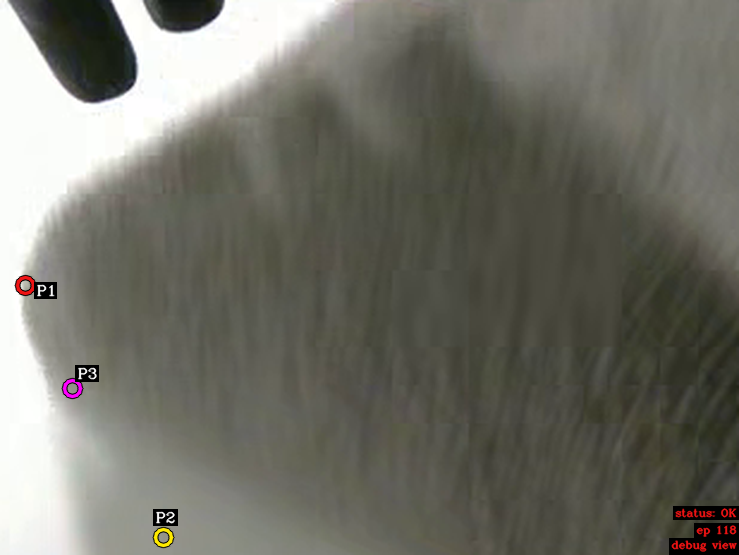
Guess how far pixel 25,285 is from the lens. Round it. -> roughly 0.42 m
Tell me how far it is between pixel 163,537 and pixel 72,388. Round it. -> roughly 0.08 m
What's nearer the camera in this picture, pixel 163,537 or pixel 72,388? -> pixel 163,537
